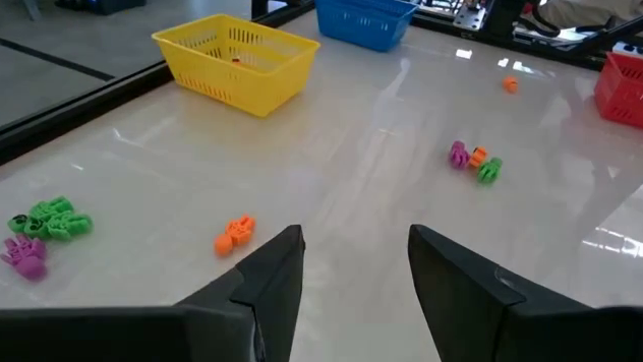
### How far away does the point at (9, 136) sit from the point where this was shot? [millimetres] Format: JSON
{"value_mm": 270}

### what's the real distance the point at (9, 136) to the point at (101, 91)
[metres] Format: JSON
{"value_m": 0.09}

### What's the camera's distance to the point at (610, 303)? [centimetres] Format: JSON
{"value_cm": 24}

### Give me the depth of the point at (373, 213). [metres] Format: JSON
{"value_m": 0.28}

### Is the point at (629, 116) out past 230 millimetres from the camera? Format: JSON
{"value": true}

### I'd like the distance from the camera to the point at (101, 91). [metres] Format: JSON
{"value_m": 0.34}

